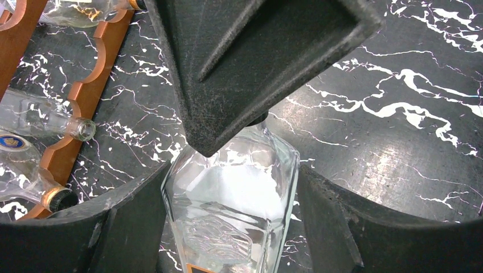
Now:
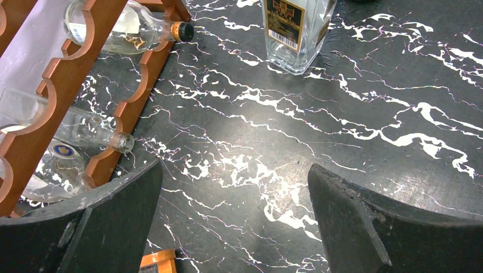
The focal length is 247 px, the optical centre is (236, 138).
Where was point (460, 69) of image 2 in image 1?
[444, 31]
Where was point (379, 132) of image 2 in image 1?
[361, 104]
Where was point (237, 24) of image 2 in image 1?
out of view
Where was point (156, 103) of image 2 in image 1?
[119, 83]
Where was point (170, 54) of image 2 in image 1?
[130, 26]
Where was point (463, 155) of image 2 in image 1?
[447, 123]
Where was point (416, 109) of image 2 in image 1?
[399, 77]
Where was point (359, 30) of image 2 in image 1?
out of view
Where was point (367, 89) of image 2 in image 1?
[348, 56]
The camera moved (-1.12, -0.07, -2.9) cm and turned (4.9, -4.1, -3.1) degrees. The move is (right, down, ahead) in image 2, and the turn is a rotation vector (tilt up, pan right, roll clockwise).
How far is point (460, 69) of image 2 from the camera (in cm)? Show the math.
Match in image 1: (444, 31)
Lens distortion: small
Without the rotation = (444, 31) rotated by (-4.9, 4.1, 3.1) degrees = (474, 61)
Disparity in x = 474 - 460 = 14 px
Pixels from centre = 474 - 236 = 238 px
Depth = (focal length * move right - pixels from centre * move ahead) / disparity = (247 * (-1.12) - 238 * (-2.9)) / 14 = (-276.64 - (-690.2)) / 14 = 413.56 / 14 = 29.5 cm
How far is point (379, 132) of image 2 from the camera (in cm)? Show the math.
Match in image 1: (361, 104)
Lens distortion: small
Without the rotation = (361, 104) rotated by (-4.9, 4.1, 3.1) degrees = (384, 132)
Disparity in x = 384 - 379 = 5 px, too small to triangulate
Estimated depth: about 29.9 cm
